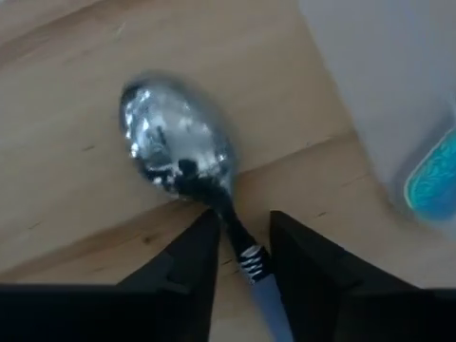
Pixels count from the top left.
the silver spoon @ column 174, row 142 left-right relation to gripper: left
